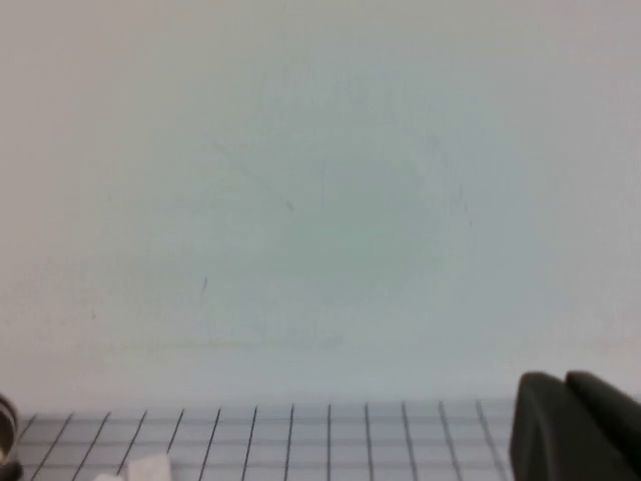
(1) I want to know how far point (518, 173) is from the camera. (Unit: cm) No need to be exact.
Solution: 67 cm
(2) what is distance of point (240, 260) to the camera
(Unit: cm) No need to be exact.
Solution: 72 cm
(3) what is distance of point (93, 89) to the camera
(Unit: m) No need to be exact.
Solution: 0.64 m
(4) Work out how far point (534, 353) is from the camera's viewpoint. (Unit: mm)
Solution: 764 mm
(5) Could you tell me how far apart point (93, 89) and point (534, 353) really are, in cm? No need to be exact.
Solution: 60 cm
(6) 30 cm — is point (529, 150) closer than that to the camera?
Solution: no
